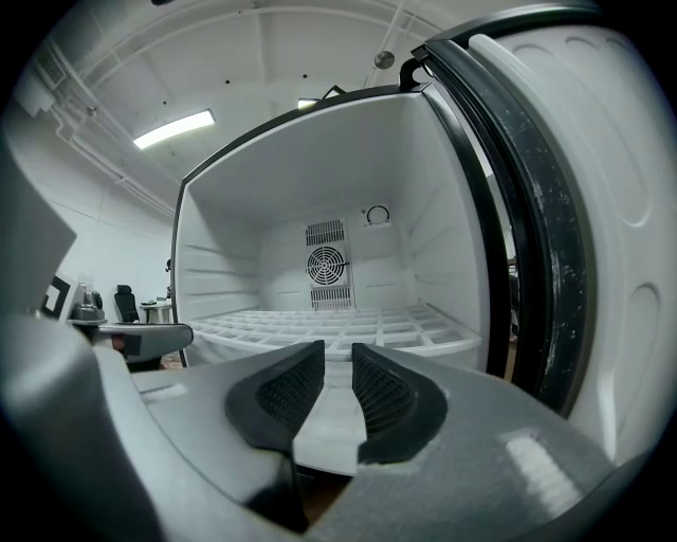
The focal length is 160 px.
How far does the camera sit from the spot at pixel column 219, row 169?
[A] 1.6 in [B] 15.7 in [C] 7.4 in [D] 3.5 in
[C]

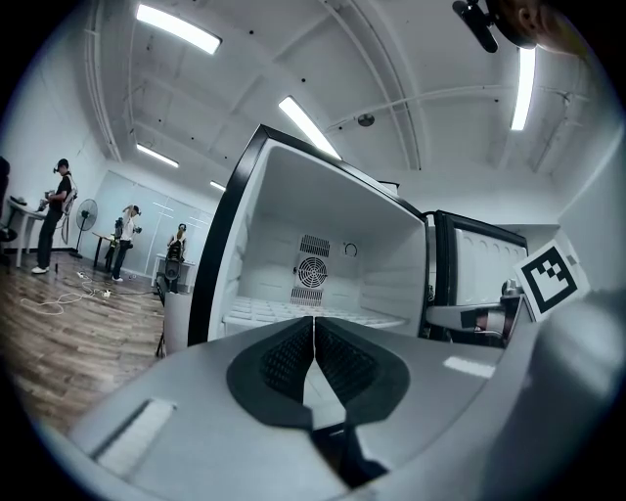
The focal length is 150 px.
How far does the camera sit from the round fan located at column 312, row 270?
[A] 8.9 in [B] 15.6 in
[B]

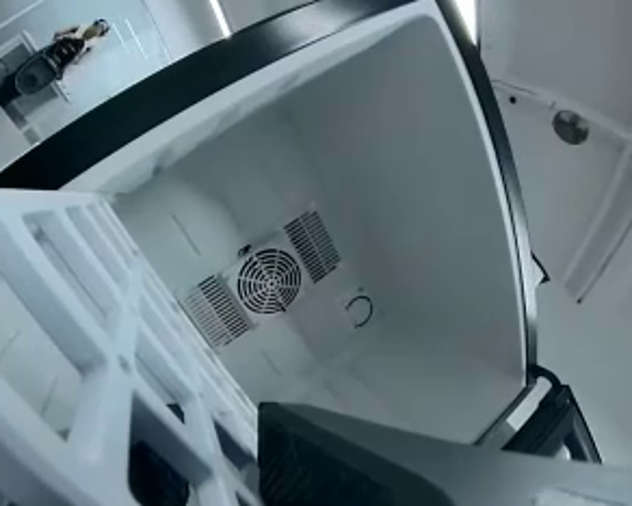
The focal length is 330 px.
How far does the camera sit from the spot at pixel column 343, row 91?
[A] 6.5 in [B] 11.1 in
[B]

